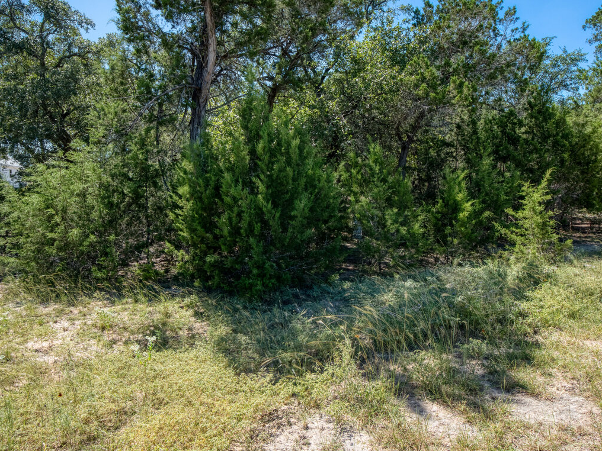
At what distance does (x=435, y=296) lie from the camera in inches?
253

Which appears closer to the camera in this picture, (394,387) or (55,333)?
(394,387)

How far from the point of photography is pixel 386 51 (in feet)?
34.4

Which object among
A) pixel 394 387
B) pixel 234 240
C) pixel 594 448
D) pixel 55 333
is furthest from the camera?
pixel 234 240

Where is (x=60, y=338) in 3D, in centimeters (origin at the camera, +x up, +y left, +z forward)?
(-153, 328, 554)

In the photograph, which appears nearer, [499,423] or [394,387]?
[499,423]

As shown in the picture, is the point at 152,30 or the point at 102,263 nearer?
the point at 102,263

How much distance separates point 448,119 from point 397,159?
1.77 meters

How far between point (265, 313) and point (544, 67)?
82.6 ft

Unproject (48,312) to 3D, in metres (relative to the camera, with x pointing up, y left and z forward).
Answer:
(-1.40, 4.10, 6.59)

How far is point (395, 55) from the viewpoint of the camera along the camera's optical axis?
34.9 ft

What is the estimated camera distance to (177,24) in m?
9.62

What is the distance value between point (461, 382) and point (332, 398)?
56.8 inches

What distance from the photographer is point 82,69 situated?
16274 mm

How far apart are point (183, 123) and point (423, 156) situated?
7068mm

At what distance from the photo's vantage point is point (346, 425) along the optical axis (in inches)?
146

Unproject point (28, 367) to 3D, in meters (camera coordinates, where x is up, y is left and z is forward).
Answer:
(-1.58, 3.04, 4.57)

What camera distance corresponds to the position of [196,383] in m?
4.18

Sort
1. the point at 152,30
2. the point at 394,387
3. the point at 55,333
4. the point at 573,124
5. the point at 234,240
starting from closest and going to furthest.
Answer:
the point at 394,387
the point at 55,333
the point at 234,240
the point at 152,30
the point at 573,124

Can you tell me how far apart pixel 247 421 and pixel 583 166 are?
1335 cm

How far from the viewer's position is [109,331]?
5.84 meters

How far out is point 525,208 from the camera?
8504mm

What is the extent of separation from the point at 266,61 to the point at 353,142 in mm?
3631
